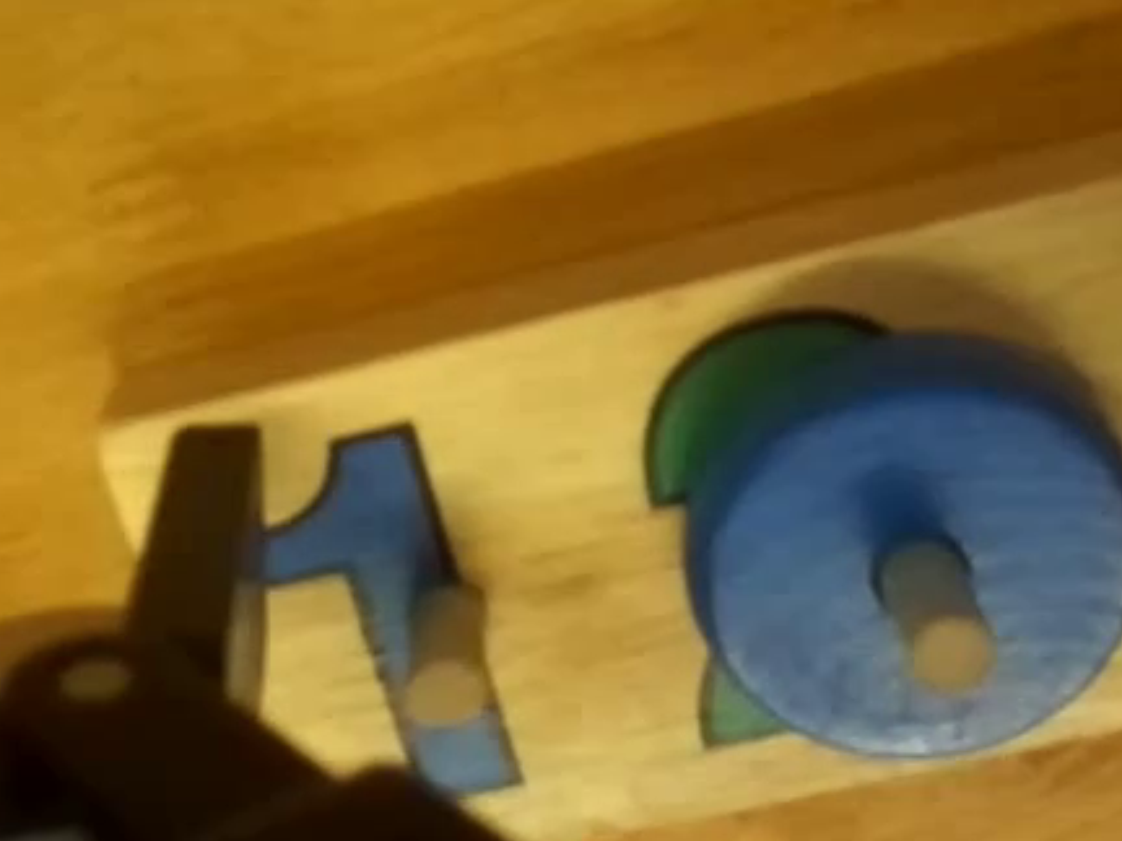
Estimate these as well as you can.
Input: Looking at the picture, what's the actual width of the blue disk in inches?
Output: 1.5 in
